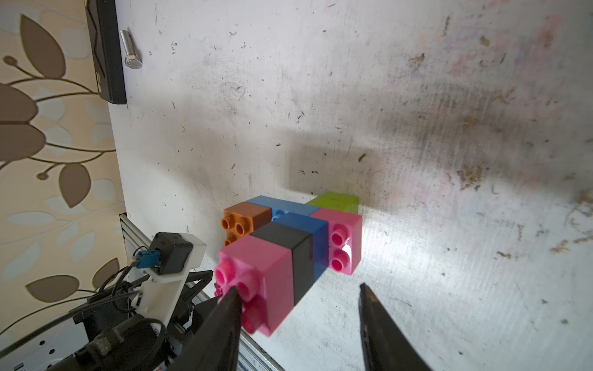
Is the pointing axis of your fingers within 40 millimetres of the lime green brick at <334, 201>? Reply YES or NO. YES
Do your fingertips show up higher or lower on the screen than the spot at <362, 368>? The fingertips are higher in the photo.
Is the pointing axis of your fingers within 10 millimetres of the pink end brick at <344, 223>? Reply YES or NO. NO
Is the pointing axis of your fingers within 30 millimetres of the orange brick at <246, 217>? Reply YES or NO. NO
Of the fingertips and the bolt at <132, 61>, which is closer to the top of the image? The bolt at <132, 61> is closer to the top edge than the fingertips.
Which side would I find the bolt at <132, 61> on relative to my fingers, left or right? Going by the photo, left.
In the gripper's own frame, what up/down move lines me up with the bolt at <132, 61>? Shift 0.100 metres up.
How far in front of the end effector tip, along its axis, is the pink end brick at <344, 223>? 0.045 metres ahead.
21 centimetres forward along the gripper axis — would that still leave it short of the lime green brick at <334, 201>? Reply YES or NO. NO
